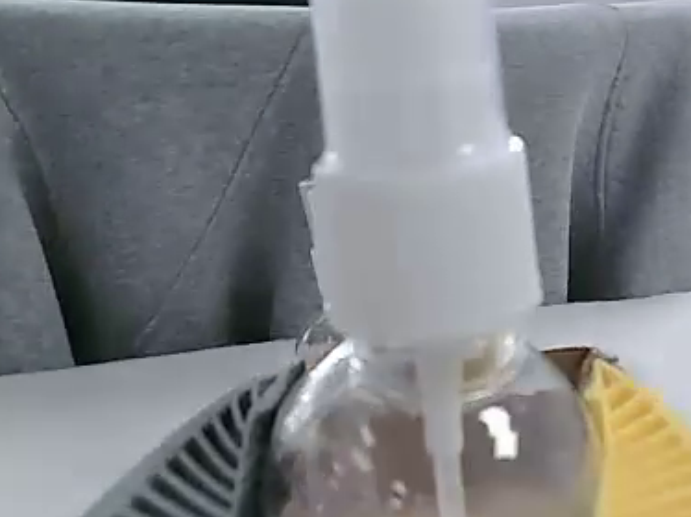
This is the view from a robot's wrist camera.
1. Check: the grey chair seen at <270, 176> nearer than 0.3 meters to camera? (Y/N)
N
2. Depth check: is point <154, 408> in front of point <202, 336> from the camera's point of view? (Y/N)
Y
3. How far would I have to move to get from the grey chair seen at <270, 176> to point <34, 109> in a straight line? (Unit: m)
0.153
